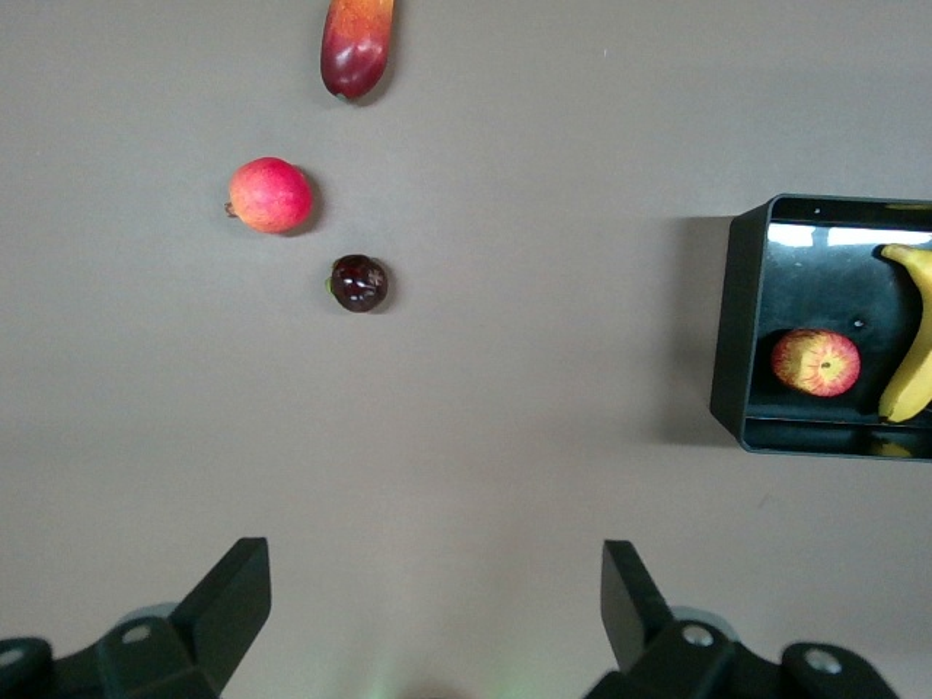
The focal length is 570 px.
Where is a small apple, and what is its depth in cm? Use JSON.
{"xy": [813, 360], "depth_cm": 55.9}
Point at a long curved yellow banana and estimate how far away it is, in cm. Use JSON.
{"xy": [907, 393], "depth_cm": 59.0}
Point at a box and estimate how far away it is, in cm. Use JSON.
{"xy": [804, 265], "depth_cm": 61.1}
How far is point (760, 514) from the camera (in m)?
0.653
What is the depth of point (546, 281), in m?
0.621
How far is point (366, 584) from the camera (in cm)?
68.0
